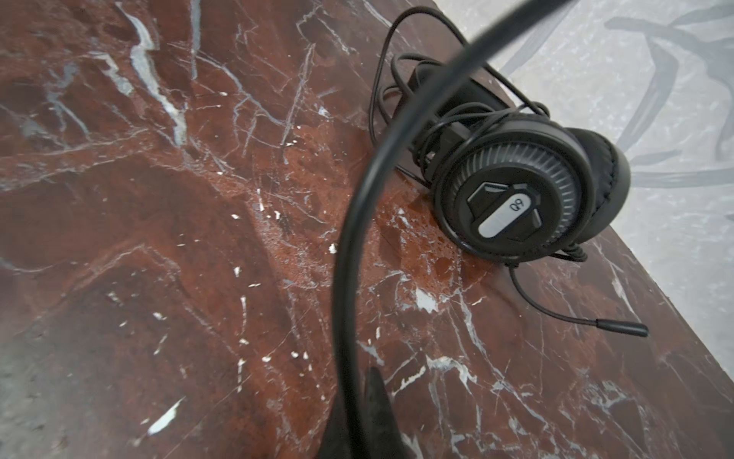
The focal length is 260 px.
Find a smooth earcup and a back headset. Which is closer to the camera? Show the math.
Smooth earcup: pixel (610, 166), depth ≈ 18.9 cm
Back headset: pixel (526, 182), depth ≈ 16.2 cm
Comparison: 16.2 < 18.9
Closer: back headset
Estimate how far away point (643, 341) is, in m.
0.290
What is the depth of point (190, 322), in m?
0.130
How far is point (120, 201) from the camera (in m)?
0.139
